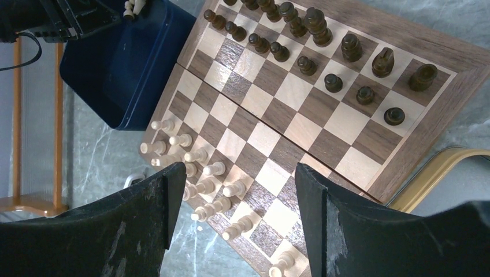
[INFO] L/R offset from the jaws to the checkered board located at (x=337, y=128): right by 0.089 m
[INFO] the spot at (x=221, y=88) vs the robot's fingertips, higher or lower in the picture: higher
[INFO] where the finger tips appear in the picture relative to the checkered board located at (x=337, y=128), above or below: below
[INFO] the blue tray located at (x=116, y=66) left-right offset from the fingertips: left by 0.221 m
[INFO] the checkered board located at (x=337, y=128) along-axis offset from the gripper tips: 0.078 m
